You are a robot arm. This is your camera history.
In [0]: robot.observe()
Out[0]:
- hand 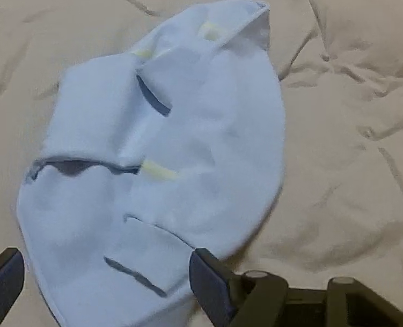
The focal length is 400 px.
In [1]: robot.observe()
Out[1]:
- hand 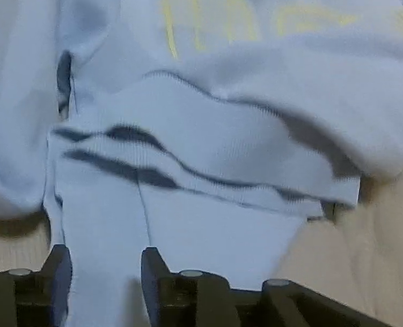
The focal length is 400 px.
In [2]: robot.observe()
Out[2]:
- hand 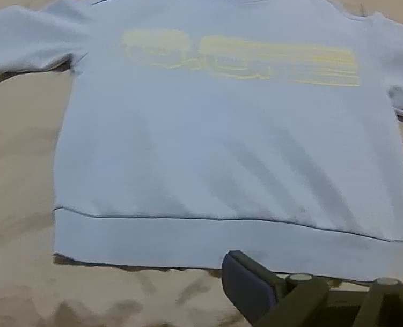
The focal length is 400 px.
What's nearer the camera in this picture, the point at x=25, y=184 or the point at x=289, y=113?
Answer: point at x=25, y=184
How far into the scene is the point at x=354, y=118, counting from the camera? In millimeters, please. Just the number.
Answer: 517
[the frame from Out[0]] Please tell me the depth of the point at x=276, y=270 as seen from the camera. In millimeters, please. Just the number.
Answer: 413
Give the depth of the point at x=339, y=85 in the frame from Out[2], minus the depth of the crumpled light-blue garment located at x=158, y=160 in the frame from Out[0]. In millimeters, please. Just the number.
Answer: 117
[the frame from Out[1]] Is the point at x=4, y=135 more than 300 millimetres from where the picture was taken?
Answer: no
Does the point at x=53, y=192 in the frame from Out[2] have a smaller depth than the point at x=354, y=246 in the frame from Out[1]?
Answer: no
